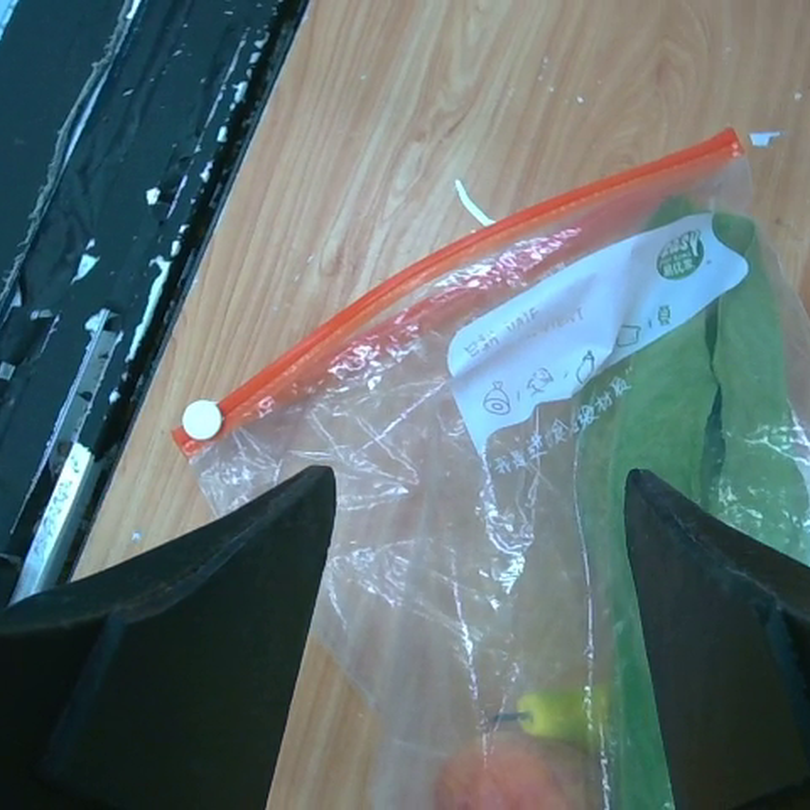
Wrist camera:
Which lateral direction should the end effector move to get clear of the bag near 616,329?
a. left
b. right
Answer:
a
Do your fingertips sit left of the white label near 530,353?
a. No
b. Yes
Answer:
b
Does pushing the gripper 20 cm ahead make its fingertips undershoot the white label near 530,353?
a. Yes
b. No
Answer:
b
